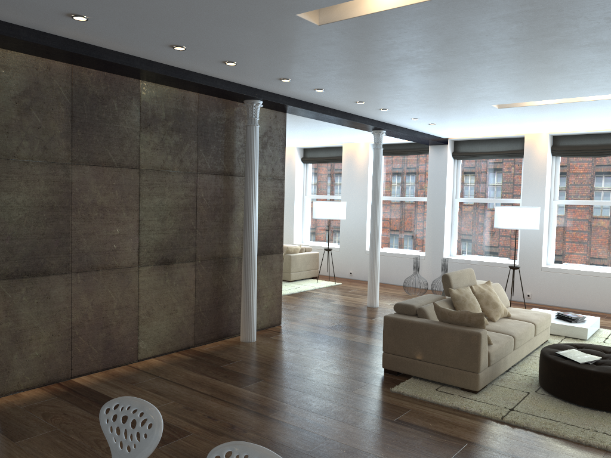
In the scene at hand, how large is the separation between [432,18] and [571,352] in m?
3.30

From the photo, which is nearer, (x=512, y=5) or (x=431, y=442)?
(x=512, y=5)

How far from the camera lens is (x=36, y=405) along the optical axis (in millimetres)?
4309

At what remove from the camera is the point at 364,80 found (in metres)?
5.51

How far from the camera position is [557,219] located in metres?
9.46

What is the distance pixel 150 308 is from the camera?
559 cm

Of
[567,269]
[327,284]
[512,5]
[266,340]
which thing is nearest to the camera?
[512,5]

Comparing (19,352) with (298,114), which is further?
(298,114)

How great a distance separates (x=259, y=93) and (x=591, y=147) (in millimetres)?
6121

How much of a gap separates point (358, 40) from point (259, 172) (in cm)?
294

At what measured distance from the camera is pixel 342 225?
39.1ft

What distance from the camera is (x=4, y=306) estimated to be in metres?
4.45

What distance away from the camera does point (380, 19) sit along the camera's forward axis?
3.68m

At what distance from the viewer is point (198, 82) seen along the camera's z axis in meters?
5.40

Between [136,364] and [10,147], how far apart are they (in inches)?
95.7

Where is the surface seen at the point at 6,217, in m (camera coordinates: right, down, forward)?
(-2.50, -0.09, 4.42)

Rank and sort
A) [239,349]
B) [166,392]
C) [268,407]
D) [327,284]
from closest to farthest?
[268,407]
[166,392]
[239,349]
[327,284]

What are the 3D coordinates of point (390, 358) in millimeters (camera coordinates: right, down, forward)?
(852, 1301, 5304)

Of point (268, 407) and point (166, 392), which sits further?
point (166, 392)

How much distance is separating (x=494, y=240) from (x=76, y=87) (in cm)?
796

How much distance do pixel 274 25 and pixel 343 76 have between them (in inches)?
63.9

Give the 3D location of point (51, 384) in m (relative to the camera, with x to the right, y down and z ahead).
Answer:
(-2.30, 1.41, 4.79)

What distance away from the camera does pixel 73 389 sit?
4.69m
